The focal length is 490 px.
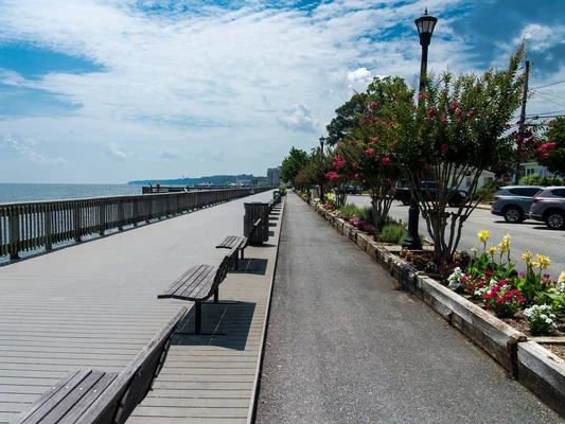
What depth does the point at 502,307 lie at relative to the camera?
5.44m

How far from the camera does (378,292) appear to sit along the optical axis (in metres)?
7.86

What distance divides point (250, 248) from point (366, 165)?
447 centimetres

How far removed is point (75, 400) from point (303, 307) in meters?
4.41

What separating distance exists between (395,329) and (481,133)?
3569 millimetres

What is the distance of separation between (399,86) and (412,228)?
2.97m

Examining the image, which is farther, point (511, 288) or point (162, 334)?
point (511, 288)

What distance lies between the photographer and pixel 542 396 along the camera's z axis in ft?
13.1

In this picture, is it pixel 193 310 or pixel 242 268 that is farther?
pixel 242 268

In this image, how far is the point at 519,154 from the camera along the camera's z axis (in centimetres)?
783

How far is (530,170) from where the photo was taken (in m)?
65.4

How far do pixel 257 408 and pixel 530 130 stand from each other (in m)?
6.34

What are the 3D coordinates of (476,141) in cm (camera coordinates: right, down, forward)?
(303, -110, 775)

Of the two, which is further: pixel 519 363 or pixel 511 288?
pixel 511 288

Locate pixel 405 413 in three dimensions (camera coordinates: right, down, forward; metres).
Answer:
(0.93, 1.52, 3.73)

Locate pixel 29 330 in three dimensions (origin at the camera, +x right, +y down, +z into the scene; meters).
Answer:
(-2.70, 1.26, 5.21)

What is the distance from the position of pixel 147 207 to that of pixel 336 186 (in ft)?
40.4

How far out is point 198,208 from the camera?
1150 inches

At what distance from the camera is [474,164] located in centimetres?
800

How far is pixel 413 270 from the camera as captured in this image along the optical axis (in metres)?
7.94

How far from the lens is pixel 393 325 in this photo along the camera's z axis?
6.00 m

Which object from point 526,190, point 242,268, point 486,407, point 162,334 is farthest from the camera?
point 526,190

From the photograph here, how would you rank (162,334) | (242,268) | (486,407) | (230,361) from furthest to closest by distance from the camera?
(242,268)
(230,361)
(486,407)
(162,334)
